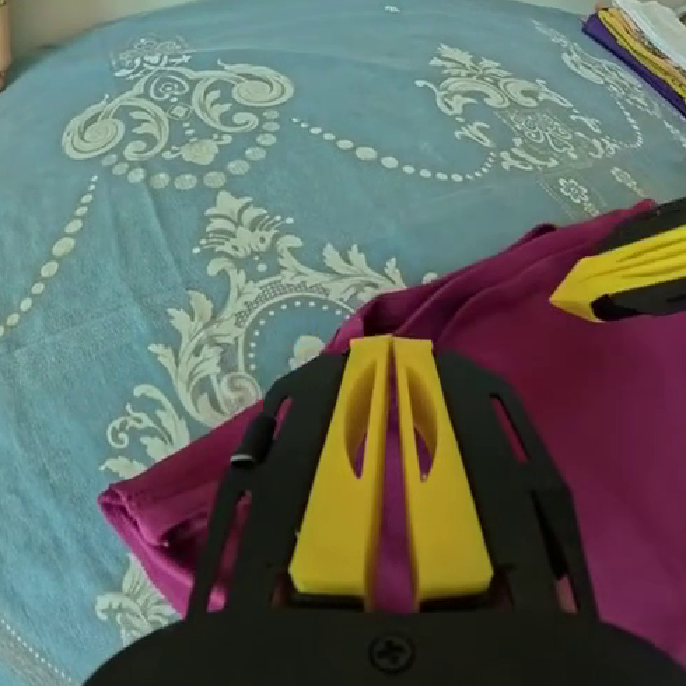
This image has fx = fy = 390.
- depth margin the spot at pixel (472, 126) over the spot at pixel (268, 224) (metres): 0.098
- depth reading for the spot at pixel (60, 244) (metres): 0.288
- the spot at pixel (448, 179) camera distance (metres): 0.362
- closer one (the spot at pixel (128, 269), the spot at pixel (84, 578)): spot at pixel (84, 578)
- distance from the spot at pixel (268, 224) to the spot at pixel (181, 601) (metres): 0.272
